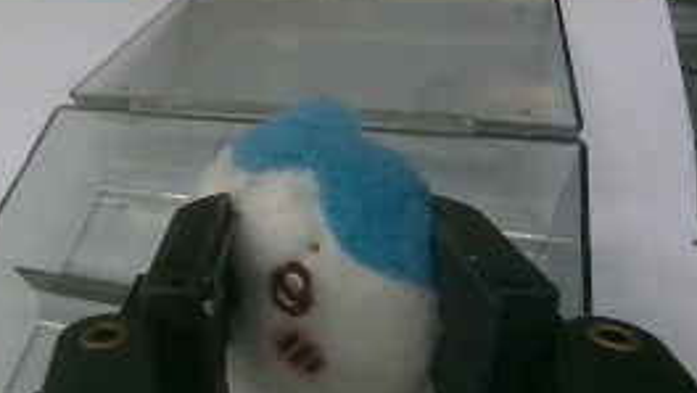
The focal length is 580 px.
Question: How far do you reckon pixel [278, 309] is from the small white plush toy @ [328, 333], in cm?
Answer: around 0.9 centimeters

Question: does the small white plush toy @ [328, 333] sit closer to the lens than pixel [122, 338] does
(Y/N)
Answer: N

Question: Depth of pixel [674, 162] minus depth of pixel [207, 212], in cm?
Answer: around 13.5 centimeters

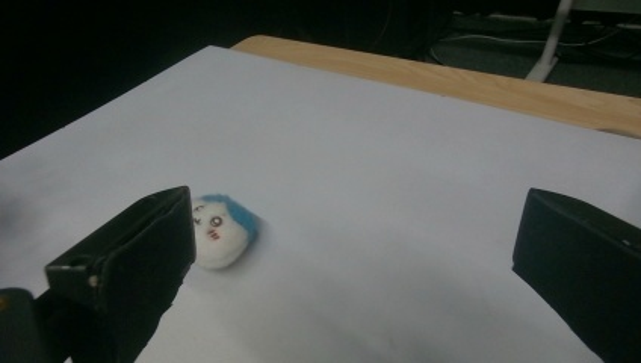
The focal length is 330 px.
Question: How far do you reckon pixel [268, 46] is from the toy @ [219, 230], in cm?
Answer: around 42.2 centimeters

Question: does the toy @ [219, 230] sit closer to the lens than pixel [76, 236] does
(Y/N)
Answer: Y

Question: Depth of pixel [268, 46] minus depth of pixel [185, 294], in cm?
Answer: around 32.8 centimeters

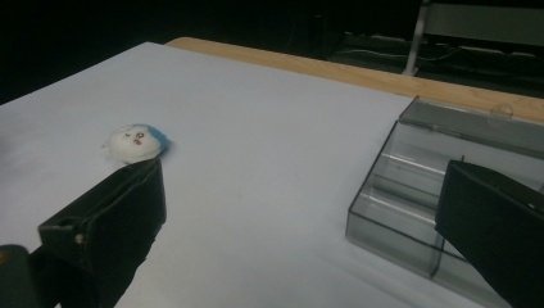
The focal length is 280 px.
Question: How far do you reckon the plush toy @ [136, 141] is from pixel [484, 82], in cm?
Answer: around 181.5 centimeters

Question: does pixel [408, 95] sit closer to the lens than the plush toy @ [136, 141] does
(Y/N)
Answer: N

Question: Depth of pixel [516, 85] minus depth of pixel [114, 188], in cm?
Answer: around 139.4 centimeters

